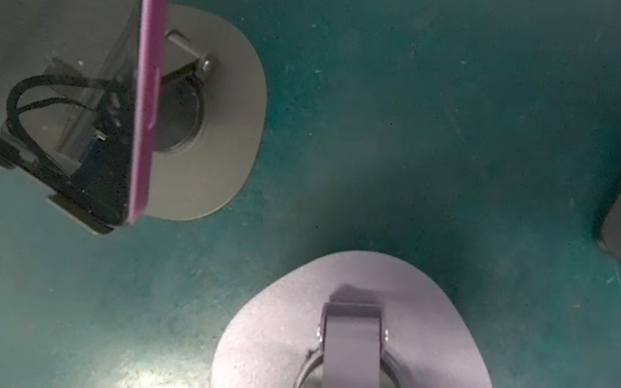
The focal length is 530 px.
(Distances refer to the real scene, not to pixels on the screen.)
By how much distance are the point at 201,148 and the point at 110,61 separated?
0.099m

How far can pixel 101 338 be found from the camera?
0.757 ft

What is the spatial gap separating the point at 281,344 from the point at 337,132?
0.287 ft

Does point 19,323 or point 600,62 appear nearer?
point 600,62

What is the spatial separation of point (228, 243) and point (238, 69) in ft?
0.221

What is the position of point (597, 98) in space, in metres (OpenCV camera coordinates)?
(0.111, -0.034, 0.200)

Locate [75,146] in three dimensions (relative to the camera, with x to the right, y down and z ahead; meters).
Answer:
(-0.064, -0.012, 0.149)

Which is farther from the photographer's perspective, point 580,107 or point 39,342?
point 39,342

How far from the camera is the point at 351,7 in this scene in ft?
0.706

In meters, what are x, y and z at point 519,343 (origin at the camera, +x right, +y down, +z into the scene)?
(0.083, 0.055, 0.203)

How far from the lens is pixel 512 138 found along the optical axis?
0.671ft

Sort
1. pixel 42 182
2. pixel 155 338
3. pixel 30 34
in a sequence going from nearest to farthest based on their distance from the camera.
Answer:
1. pixel 30 34
2. pixel 42 182
3. pixel 155 338

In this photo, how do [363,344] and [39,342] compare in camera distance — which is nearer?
[363,344]

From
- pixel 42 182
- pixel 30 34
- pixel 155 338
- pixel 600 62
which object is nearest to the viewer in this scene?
pixel 30 34

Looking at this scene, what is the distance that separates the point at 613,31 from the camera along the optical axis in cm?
19.9

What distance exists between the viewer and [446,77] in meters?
0.209

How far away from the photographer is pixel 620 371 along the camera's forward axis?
197 mm

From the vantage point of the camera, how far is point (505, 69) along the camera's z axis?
0.205 m

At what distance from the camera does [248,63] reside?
0.726 ft

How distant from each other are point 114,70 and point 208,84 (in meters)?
0.099

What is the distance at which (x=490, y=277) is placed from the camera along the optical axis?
0.205 metres

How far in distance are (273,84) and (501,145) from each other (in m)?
0.094

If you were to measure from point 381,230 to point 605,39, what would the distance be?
0.362 feet
